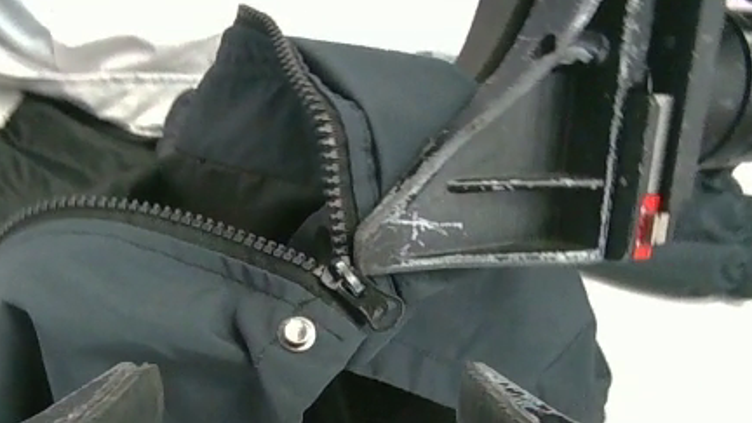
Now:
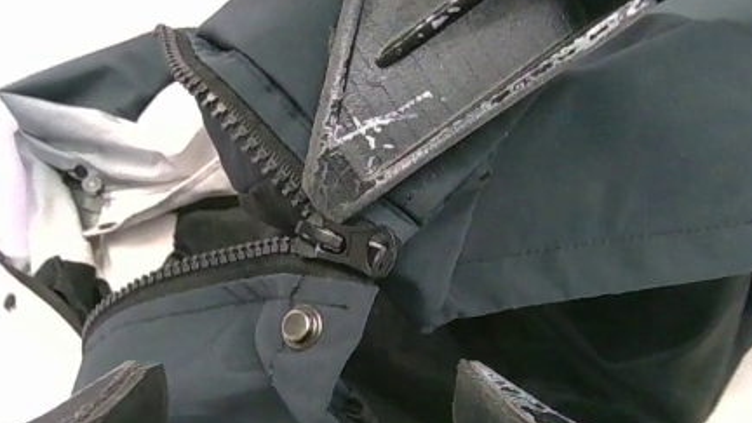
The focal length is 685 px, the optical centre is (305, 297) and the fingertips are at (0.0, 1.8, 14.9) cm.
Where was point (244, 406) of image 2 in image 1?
[202, 365]
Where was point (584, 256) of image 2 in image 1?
[435, 367]
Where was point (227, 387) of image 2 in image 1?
[203, 346]
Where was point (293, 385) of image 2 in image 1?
[279, 377]
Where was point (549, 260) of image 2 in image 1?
[419, 359]
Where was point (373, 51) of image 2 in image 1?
[449, 176]
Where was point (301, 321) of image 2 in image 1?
[305, 332]
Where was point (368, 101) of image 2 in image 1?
[428, 206]
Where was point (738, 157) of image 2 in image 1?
[541, 354]
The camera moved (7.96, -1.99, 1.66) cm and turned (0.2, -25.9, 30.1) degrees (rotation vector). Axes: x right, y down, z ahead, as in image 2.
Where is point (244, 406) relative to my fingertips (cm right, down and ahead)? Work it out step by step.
Same point in image 1: (202, 365)
Lens distortion: small
Corrected for the turn = (202, 365) rotated by (-0.2, 25.9, -30.1) degrees = (557, 332)
Disparity in x = 557 - 244 = 313 px
Pixels from centre = 557 - 305 = 252 px
Depth = (focal length * move right - pixels from centre * move ahead) / disparity = (685 * 7.96 - 252 * 1.66) / 313 = (5452.6 - 418.32) / 313 = 5034.28 / 313 = 16.1 cm
Right of the camera = (x - centre x) * depth / focal length = (244 - 305) * 16.1 / 685 = -1.4 cm
Down from the camera = (y - centre y) * depth / focal length = (406 - 297) * 16.1 / 685 = 2.6 cm
From the fingertips = (right, down, depth) - fingertips = (-1.4, 2.6, 16.1) - (0.0, 1.8, 14.9) = (-1.4, 0.8, 1.2) cm
Between the fingers? maybe
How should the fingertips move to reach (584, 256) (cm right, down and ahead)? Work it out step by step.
Same point in image 1: (435, 367)
Lens distortion: small
Corrected for the turn = (435, 367) rotated by (-0.2, 25.9, -30.1) degrees = (823, 200)
Disparity in x = 823 - 584 = 239 px
Pixels from centre = 823 - 305 = 518 px
Depth = (focal length * move right - pixels from centre * move ahead) / disparity = (685 * 7.96 - 518 * 1.66) / 239 = (5452.6 - 859.88) / 239 = 4592.72 / 239 = 19.2 cm
Right of the camera = (x - centre x) * depth / focal length = (584 - 305) * 19.2 / 685 = 7.8 cm
Down from the camera = (y - centre y) * depth / focal length = (256 - 297) * 19.2 / 685 = -1.1 cm
From the fingertips = (right, down, depth) - fingertips = (7.8, -1.1, 19.2) - (0.0, 1.8, 14.9) = (7.8, -2.9, 4.3) cm
Between the fingers? no
